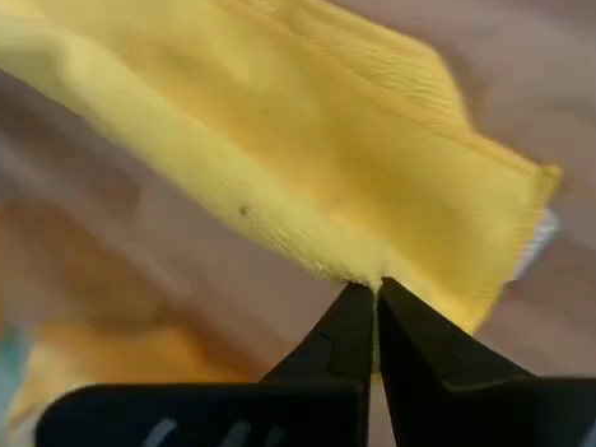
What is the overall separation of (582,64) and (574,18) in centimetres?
1.4

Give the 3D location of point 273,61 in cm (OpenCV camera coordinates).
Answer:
(-1.0, -6.8, 17.5)

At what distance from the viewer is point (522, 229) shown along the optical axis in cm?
13.8

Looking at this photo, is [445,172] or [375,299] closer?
[375,299]

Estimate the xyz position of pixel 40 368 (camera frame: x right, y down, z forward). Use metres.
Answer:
(-0.130, 0.074, 0.220)

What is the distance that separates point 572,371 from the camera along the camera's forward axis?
13.9 centimetres

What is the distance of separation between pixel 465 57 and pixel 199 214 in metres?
0.152

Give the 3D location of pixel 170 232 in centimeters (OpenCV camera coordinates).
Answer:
(-7.3, 0.5, 24.4)

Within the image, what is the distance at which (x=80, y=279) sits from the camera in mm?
253

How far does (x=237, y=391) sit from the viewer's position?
0.118 ft

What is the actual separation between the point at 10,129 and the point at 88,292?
0.159m

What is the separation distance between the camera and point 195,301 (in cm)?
24.4

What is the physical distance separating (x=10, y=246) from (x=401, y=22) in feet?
0.831

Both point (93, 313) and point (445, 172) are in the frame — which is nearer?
point (445, 172)

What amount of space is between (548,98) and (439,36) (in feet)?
0.142

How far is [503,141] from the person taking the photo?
0.138 meters

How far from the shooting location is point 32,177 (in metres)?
0.317

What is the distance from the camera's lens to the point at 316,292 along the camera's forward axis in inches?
7.67

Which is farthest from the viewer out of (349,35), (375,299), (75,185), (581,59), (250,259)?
(75,185)

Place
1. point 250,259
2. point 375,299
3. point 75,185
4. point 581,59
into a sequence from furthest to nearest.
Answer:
1. point 75,185
2. point 250,259
3. point 581,59
4. point 375,299

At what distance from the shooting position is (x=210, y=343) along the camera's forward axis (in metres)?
0.237

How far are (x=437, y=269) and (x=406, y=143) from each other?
0.048 metres

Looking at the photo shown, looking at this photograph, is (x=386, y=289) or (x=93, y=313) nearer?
(x=386, y=289)
